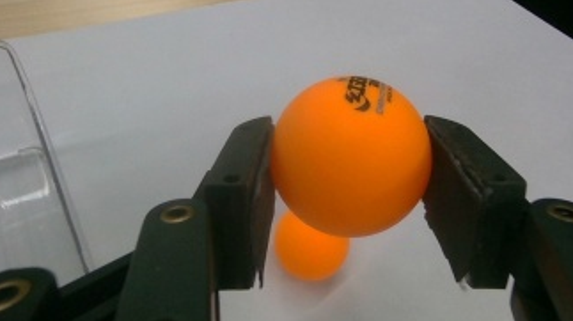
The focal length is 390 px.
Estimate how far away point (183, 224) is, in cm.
6.3
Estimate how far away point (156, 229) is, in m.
0.062
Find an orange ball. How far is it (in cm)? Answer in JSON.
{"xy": [350, 146], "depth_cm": 7.1}
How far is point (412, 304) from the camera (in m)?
0.214
